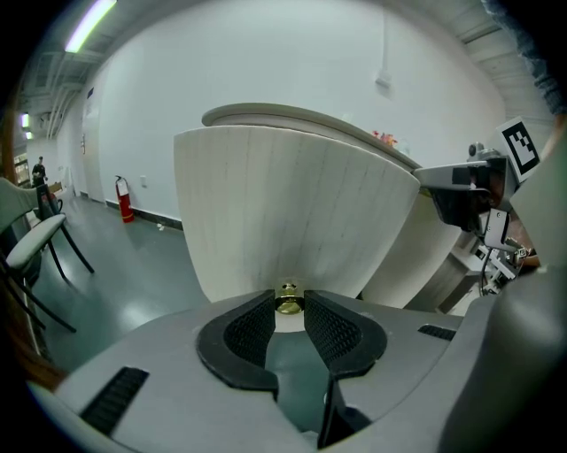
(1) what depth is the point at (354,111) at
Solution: 57 centimetres
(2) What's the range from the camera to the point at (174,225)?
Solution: 99 centimetres
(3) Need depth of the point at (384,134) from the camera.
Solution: 60 centimetres
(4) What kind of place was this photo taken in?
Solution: It was taken indoors, in a room with white walls and a smooth grey-green floor.
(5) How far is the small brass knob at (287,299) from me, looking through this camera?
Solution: 10 centimetres
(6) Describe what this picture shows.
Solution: A gripper with two black textured fingers points at a brass-coloured knob on a pale, wood-grained piece of furniture, with a chair and a red fire extinguisher off to the left.
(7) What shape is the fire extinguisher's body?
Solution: Roughly cylindrical.
